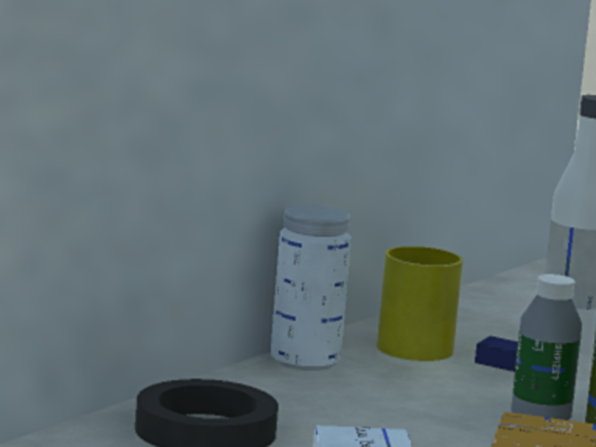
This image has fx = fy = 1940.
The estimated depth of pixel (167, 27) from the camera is 4.9 ft.
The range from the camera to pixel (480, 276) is 6.5 ft.
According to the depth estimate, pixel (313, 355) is 5.4 ft from the camera.
